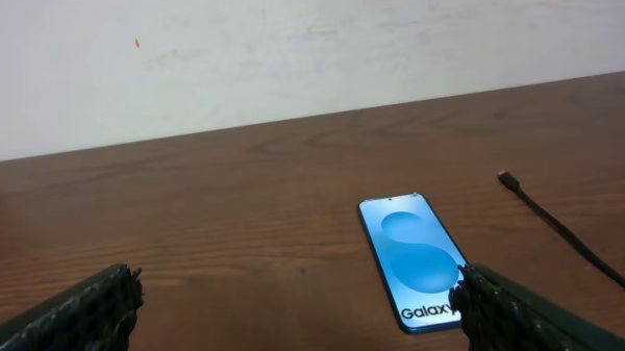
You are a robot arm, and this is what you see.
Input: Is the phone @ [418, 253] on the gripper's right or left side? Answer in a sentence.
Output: For the phone @ [418, 253], it's right.
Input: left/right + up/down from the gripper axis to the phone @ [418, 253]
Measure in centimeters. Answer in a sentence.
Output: It's 11 centimeters to the right and 14 centimeters down in the gripper's frame.
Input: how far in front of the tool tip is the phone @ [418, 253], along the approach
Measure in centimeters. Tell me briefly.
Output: Around 17 centimeters to go.
